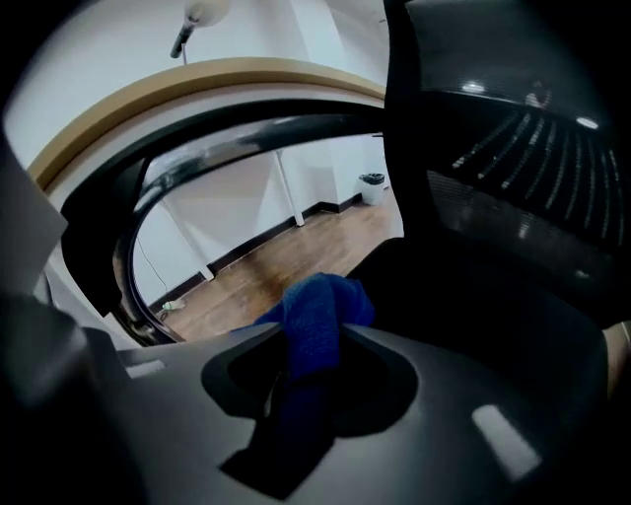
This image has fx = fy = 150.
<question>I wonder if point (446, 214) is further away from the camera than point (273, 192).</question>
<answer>no</answer>
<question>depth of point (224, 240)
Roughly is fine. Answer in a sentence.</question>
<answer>Point (224, 240) sits about 106 cm away.</answer>
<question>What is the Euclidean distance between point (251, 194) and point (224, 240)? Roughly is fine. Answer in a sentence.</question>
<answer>I get 42 cm.</answer>
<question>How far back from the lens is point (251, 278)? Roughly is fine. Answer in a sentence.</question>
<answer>The camera is 96 cm from point (251, 278).</answer>
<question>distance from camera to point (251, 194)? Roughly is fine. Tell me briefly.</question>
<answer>109 cm.</answer>
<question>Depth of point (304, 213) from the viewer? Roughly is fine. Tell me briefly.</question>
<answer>Roughly 147 cm from the viewpoint.</answer>
